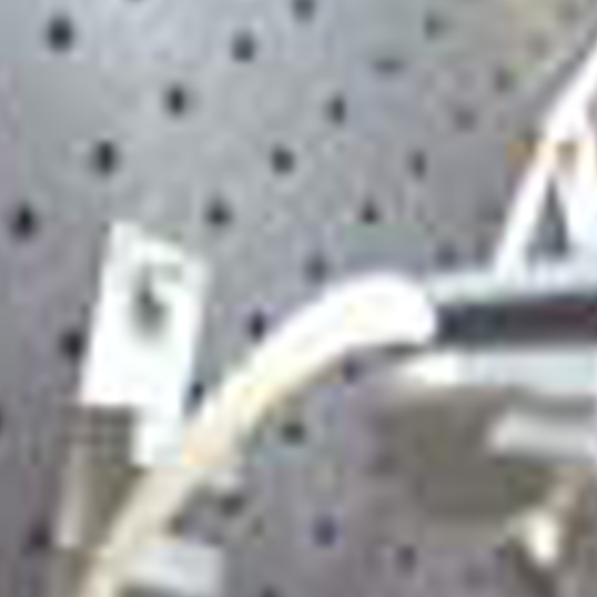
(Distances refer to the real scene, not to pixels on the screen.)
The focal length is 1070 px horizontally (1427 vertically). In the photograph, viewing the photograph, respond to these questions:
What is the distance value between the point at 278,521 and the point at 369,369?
0.148ft

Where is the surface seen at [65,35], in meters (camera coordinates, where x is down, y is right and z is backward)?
(-0.049, -0.056, -0.253)

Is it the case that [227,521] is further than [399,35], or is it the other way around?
[399,35]

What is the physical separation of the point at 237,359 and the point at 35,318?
0.06 m

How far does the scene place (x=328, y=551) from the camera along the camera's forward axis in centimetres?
29.1

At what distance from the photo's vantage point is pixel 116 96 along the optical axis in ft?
0.82

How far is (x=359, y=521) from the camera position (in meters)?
0.30

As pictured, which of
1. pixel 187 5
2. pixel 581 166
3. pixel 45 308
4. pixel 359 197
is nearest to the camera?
pixel 45 308

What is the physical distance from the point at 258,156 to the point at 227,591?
85 millimetres

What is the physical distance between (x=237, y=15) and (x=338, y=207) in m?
0.05

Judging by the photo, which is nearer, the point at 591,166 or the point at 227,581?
the point at 227,581

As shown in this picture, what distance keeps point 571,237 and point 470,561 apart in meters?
0.10

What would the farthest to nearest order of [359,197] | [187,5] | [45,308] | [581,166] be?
[581,166], [359,197], [187,5], [45,308]

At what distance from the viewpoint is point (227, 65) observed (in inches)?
10.68

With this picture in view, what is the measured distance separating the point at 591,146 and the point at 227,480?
0.665ft

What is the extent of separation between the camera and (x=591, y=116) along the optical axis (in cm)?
38.4

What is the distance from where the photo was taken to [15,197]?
23.0 cm

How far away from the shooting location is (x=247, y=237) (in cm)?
27.4

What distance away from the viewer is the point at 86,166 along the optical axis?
243 millimetres

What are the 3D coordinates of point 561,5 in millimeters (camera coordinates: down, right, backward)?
(-80, 96, -374)

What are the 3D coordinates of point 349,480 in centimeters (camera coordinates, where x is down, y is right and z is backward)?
(3.8, 1.4, -29.7)

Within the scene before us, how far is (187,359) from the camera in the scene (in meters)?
0.26
